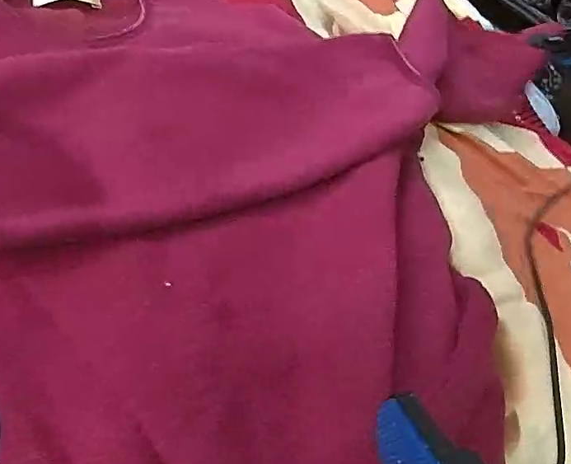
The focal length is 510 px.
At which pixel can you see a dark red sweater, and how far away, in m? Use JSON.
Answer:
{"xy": [127, 228], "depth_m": 0.208}

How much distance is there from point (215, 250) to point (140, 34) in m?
0.16

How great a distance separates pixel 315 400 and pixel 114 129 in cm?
15.5

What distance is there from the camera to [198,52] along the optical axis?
277mm

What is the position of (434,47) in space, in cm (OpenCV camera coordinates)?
(11.4, -13.4, 34.6)

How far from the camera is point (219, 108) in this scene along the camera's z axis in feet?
0.86

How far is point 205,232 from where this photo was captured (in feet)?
0.74

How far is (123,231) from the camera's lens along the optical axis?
0.21 m

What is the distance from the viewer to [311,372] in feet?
0.64

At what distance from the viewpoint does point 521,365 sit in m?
0.26

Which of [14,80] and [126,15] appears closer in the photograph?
[14,80]

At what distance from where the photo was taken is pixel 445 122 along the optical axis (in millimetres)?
394

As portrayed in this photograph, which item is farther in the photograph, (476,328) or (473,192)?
(473,192)

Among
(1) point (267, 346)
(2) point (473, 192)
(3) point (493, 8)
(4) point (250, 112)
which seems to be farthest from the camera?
(3) point (493, 8)

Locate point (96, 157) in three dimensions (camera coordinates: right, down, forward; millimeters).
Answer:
(-86, -35, 219)

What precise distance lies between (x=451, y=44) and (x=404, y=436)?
34.9 cm

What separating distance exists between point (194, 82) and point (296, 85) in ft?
0.20

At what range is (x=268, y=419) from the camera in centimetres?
17.8

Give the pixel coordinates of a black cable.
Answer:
(554,368)
